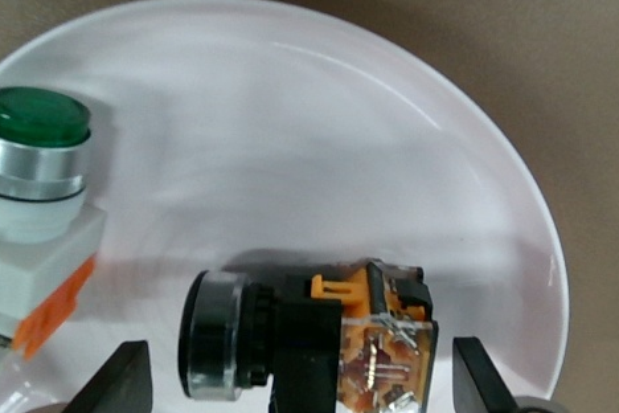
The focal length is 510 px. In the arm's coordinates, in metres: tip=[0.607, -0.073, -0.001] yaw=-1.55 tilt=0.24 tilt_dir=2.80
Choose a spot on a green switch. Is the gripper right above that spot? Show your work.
Green switch: pixel (20, 200)
Going straight down, the gripper lands at: (301, 347)
Offset right in the picture: about -0.062 m
Offset up in the picture: about 0.061 m
Picture right, in the arm's axes = (cos(yaw), sin(yaw)) = (cos(-1.55), sin(-1.55)) = (0.021, -1.000)
Picture up, in the arm's axes = (-sin(yaw), cos(yaw)) = (1.000, 0.021)
Move = offset right * picture right + offset up * picture up = -0.062 * (0.021, -1.000) + 0.061 * (1.000, 0.021) = (0.060, 0.063) m
Goal = tip + move = (0.607, -0.073) + (0.060, 0.063) = (0.667, -0.010) m
Distance to move = sqrt(0.060^2 + 0.063^2) = 0.087 m
Lined up (within 0.02 m)? 0.087 >= 0.02, so no
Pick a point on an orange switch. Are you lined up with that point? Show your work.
Orange switch: pixel (312, 343)
Going straight down, the gripper lands at: (301, 347)
Offset right in the picture: about 0.007 m
Offset up in the picture: about 0.022 m
Picture right, in the arm's axes = (cos(yaw), sin(yaw)) = (cos(-1.55), sin(-1.55)) = (0.021, -1.000)
Picture up, in the arm's axes = (-sin(yaw), cos(yaw)) = (1.000, 0.021)
Move = offset right * picture right + offset up * picture up = 0.007 * (0.021, -1.000) + 0.022 * (1.000, 0.021) = (0.022, -0.007) m
Goal = tip + move = (0.607, -0.073) + (0.022, -0.007) = (0.629, -0.080) m
Distance to move = sqrt(0.022^2 + (-0.007)^2) = 0.023 m
Lined up (within 0.02 m)? 0.023 >= 0.02, so no
